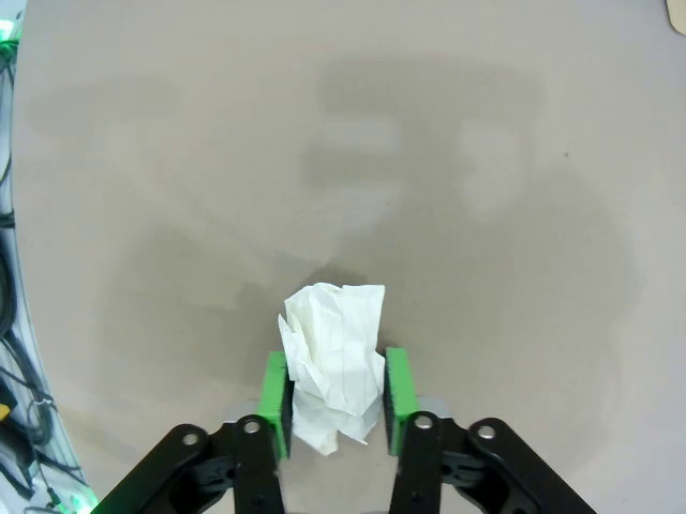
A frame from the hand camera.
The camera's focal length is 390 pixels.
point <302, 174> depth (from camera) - 140 millimetres
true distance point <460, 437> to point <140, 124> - 167 millimetres
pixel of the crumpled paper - <333, 359>
